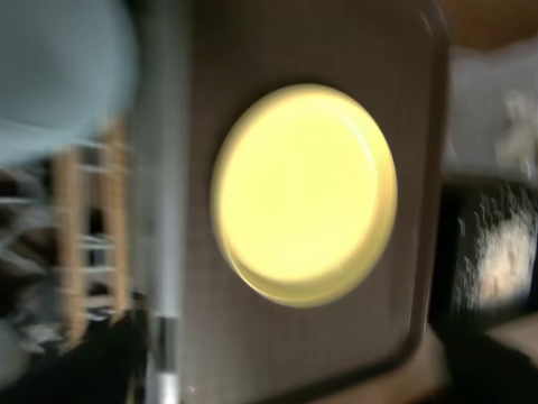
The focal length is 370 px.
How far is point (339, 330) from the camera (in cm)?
37.6
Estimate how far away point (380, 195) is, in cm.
36.9
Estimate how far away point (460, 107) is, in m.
0.425
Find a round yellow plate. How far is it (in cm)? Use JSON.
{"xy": [304, 189], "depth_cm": 33.1}
